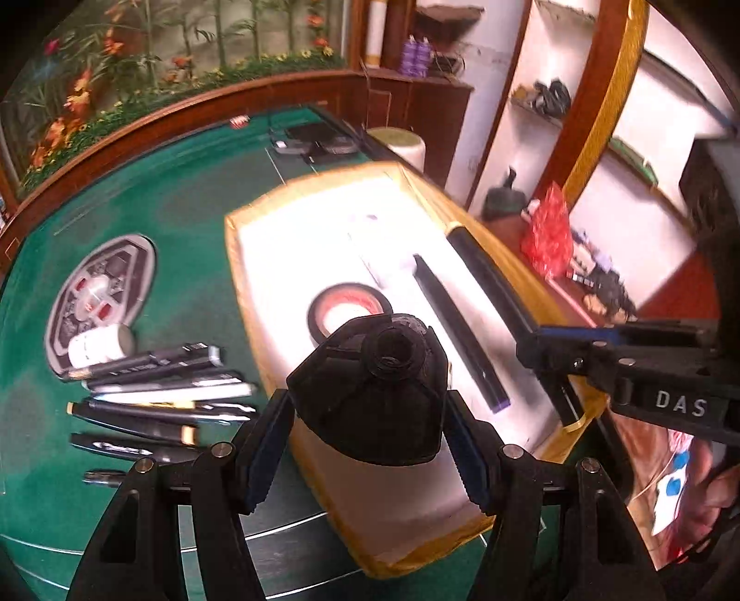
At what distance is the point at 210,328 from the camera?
0.206 meters

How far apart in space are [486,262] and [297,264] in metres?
0.156

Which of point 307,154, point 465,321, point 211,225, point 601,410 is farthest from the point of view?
point 307,154

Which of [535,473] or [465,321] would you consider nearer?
[535,473]

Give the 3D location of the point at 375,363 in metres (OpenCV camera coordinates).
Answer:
(0.003, 0.016, 0.104)

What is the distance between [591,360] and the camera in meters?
0.092

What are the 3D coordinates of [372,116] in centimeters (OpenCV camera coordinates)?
(3.1, -100.2, 115.1)

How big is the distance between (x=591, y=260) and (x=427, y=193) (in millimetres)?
994

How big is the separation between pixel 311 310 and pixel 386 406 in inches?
4.57

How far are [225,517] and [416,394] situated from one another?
0.077m

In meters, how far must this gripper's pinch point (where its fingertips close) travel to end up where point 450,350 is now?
0.098

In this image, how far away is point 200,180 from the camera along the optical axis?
32.5 centimetres

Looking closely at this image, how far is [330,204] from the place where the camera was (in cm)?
26.2

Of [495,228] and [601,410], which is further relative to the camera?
[495,228]

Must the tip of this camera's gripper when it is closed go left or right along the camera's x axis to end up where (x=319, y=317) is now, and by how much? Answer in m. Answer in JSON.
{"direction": "left", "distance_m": 0.033}

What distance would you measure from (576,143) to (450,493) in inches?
46.76

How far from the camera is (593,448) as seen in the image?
0.168 meters

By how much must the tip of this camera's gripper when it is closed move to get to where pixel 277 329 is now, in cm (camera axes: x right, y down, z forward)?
(-6.6, -2.6, 7.5)

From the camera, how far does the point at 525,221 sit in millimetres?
991

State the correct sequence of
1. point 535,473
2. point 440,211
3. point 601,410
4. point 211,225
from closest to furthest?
point 535,473 → point 601,410 → point 440,211 → point 211,225

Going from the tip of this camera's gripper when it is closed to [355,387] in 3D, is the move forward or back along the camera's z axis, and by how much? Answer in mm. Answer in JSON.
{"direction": "back", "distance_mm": 29}

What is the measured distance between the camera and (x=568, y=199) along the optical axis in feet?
2.841

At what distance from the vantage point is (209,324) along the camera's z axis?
20.8 centimetres

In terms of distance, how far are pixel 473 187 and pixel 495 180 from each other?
0.121m

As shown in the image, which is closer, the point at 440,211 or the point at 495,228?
the point at 440,211

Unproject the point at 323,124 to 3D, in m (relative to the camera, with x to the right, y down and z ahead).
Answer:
(-0.074, -0.346, 0.416)

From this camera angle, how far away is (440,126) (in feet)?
4.085
